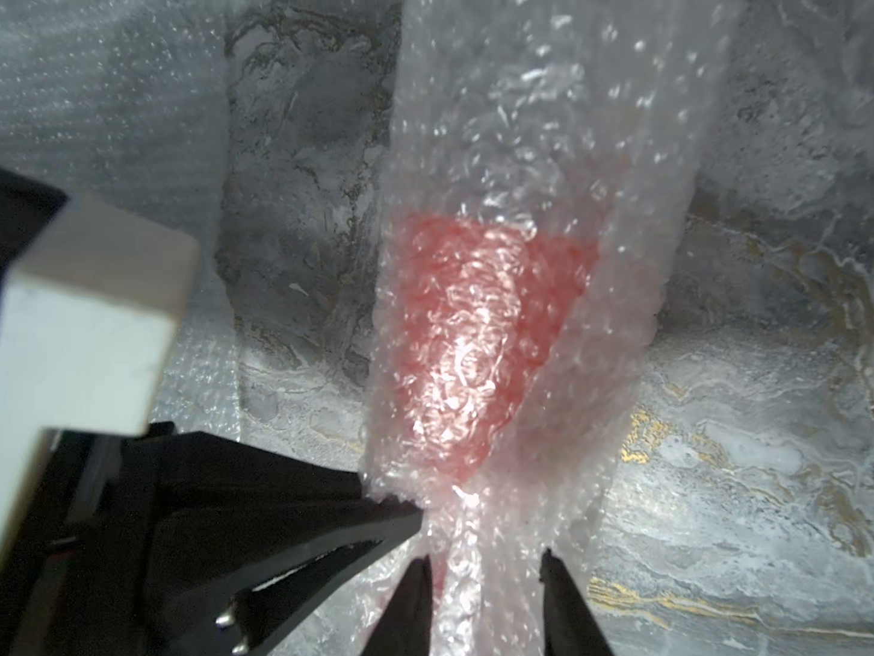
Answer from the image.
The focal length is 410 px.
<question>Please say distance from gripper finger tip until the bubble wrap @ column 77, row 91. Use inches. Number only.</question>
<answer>15.5</answer>
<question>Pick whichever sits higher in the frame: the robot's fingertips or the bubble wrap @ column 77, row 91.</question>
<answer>the bubble wrap @ column 77, row 91</answer>
